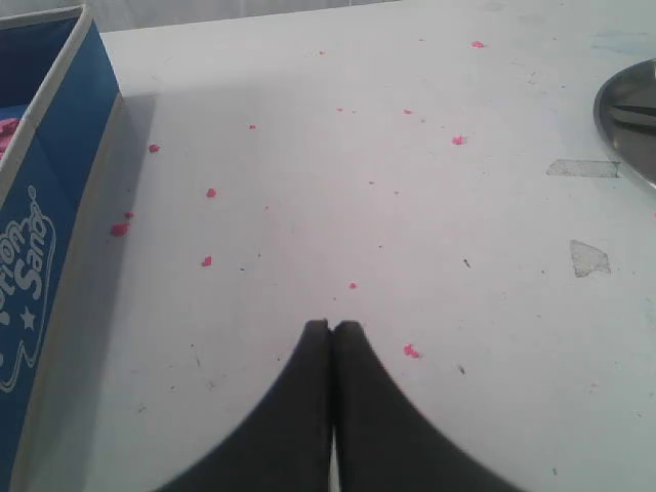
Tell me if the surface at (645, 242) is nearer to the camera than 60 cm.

yes

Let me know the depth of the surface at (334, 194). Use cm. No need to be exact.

37 cm

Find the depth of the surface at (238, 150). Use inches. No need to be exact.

17 in

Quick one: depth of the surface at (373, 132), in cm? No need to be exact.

43 cm

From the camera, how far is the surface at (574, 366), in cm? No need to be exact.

26 cm

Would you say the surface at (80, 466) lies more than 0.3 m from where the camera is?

no

